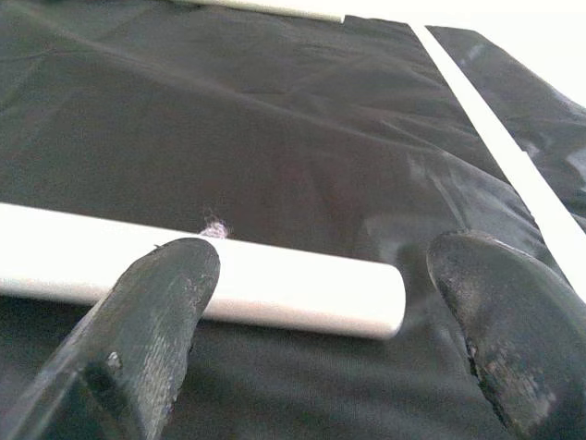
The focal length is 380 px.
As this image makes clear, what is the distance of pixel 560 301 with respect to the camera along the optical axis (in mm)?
62

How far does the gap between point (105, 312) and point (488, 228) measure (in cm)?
22.2

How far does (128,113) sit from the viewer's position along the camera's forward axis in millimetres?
275

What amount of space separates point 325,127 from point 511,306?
0.832ft

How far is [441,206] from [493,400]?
18.3 centimetres

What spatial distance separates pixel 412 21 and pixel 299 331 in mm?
557

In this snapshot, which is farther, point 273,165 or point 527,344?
point 273,165

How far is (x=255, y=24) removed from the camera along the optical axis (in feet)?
1.514

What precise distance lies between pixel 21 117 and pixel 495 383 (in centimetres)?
30.6

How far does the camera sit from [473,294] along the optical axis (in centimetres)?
7.8

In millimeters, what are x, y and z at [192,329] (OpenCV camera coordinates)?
(-22, 24, 81)

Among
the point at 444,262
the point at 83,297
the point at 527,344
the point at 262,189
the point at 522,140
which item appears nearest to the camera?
the point at 527,344

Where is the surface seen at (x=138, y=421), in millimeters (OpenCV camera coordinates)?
(-25, 33, 61)

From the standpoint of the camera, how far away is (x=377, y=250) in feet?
0.658

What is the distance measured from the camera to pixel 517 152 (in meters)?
0.314

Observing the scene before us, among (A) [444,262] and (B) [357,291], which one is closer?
(A) [444,262]

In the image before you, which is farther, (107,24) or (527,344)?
(107,24)

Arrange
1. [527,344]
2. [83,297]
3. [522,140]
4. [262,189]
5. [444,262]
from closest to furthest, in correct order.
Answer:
[527,344], [444,262], [83,297], [262,189], [522,140]

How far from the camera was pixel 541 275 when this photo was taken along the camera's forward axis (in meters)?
0.068

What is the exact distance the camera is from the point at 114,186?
21.9 cm

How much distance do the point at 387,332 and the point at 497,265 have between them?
0.082 metres

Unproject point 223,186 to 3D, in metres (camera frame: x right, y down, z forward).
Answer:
(-0.043, -0.021, 0.232)

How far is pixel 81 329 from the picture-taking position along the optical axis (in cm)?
6.1
